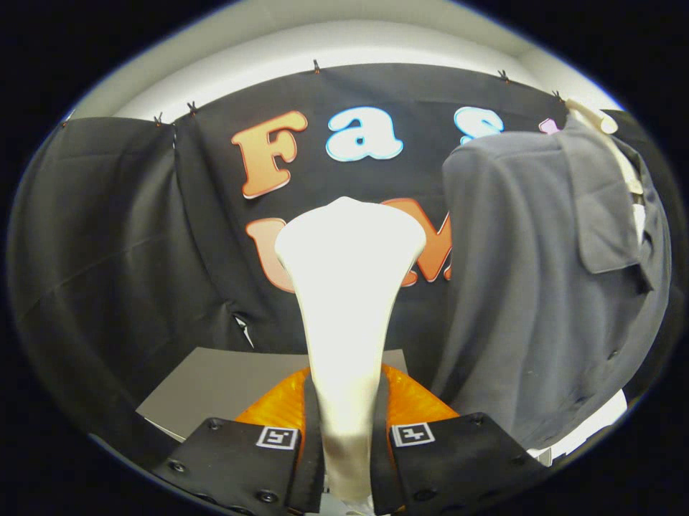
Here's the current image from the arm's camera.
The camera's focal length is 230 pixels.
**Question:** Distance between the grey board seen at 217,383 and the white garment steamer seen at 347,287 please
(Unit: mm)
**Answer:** 472

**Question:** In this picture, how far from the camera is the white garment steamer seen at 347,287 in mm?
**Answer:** 122

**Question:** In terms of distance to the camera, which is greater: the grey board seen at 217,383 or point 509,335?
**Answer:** grey board seen at 217,383

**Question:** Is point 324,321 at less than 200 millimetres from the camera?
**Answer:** yes

